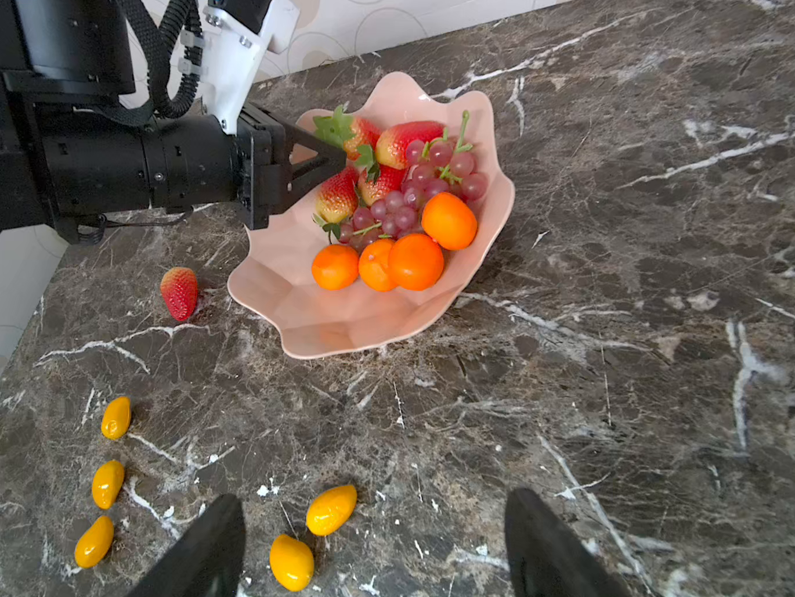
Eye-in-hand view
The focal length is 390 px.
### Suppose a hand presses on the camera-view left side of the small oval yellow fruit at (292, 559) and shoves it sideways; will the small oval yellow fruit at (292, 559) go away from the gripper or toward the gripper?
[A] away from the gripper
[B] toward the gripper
B

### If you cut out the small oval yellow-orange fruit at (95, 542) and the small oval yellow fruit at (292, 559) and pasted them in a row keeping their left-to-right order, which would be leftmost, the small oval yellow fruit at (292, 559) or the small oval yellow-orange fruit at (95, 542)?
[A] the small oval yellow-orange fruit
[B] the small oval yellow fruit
A

